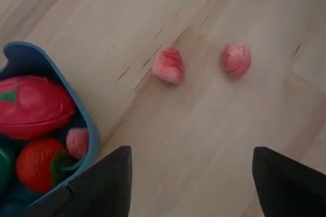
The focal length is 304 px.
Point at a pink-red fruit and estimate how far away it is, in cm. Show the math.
Position in the image: (24, 106)
Endpoints: (11, 78), (38, 137)
Apparent size = sqrt((38 - 11)**2 + (137 - 78)**2) = 65 px
Real size ~ 4.6 cm
Depth = focal length * real size / apparent size = 304 * 4.6 / 65 = 21.5 cm
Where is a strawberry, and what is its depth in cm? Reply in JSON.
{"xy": [40, 166], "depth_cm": 21.7}
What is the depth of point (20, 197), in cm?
24.1
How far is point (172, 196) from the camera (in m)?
0.243
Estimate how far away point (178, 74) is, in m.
0.237
